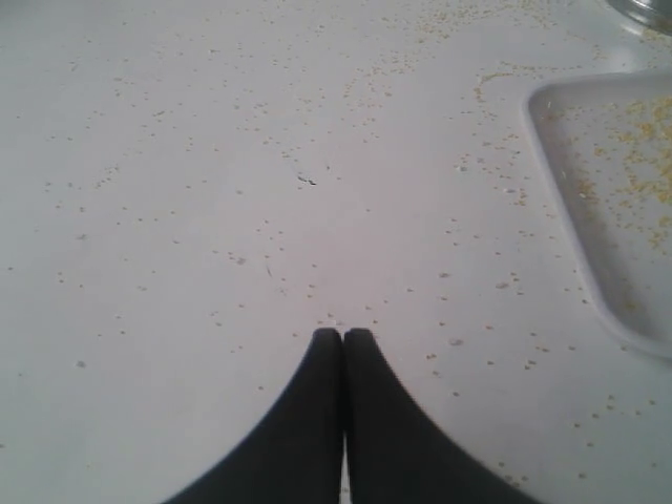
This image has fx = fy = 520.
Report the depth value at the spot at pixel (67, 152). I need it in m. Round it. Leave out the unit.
0.36
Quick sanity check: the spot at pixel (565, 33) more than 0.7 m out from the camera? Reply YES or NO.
NO.
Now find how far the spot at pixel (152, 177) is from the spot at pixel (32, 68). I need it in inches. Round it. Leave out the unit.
8
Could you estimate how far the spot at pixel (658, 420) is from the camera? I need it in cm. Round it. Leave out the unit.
21
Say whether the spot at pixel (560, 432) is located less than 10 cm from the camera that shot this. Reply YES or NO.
NO.
